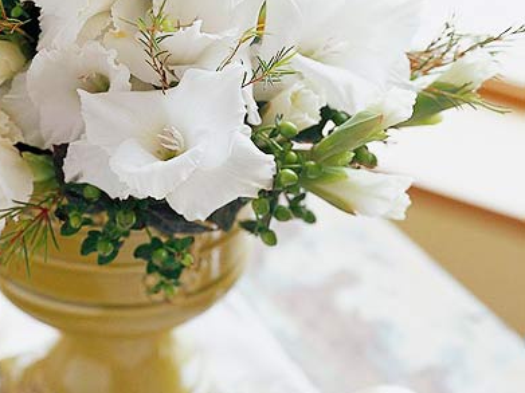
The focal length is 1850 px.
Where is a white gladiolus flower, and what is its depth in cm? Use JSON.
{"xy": [172, 145], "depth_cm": 82.3}
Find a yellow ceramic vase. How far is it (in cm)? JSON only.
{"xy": [118, 360], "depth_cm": 101.1}
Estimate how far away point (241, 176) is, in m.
0.82
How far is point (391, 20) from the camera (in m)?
0.87
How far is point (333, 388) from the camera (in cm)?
110.0
